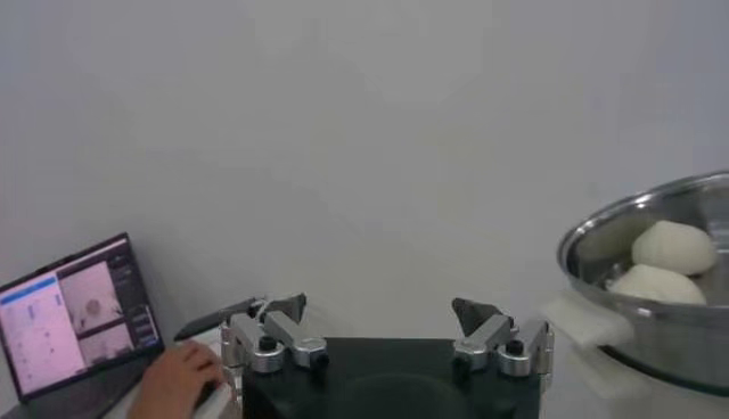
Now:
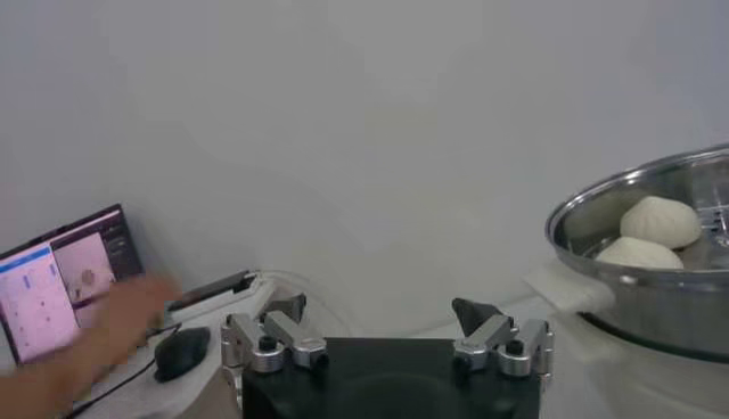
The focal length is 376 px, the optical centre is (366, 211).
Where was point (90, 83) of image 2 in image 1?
[99, 114]
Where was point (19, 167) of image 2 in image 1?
[28, 198]
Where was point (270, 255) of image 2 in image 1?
[276, 282]
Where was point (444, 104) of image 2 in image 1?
[449, 129]
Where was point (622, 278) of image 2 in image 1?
[639, 310]
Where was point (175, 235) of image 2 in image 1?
[181, 263]
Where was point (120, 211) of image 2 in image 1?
[126, 239]
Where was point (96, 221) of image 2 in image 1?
[102, 250]
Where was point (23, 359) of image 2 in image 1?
[25, 391]
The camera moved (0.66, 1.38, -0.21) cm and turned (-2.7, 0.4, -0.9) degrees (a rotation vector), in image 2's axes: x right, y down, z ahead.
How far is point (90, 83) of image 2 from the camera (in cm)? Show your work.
In image 1: (99, 114)
Lens distortion: small
Without the rotation = (99, 114) rotated by (2.7, -0.4, 0.9) degrees = (93, 90)
Shift in y = 90 − 83 = 7 px, too small to triangulate
Depth ≈ 70.3 cm
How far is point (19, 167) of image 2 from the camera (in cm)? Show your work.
In image 1: (28, 198)
Lens distortion: small
Without the rotation = (28, 198) rotated by (2.7, -0.4, 0.9) degrees = (23, 175)
Shift in y = 175 − 167 = 8 px, too small to triangulate
Depth ≈ 76.1 cm
